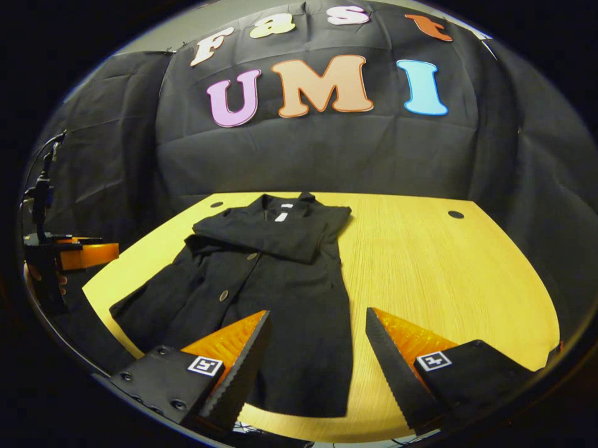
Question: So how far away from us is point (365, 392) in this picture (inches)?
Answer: 4.9 inches

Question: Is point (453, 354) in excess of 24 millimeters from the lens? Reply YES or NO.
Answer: YES

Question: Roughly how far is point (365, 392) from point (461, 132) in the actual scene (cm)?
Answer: 87.4 centimeters

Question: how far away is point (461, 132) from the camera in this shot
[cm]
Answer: 50.3 centimeters

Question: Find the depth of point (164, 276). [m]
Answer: 0.317 meters

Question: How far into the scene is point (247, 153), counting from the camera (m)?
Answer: 0.835 meters

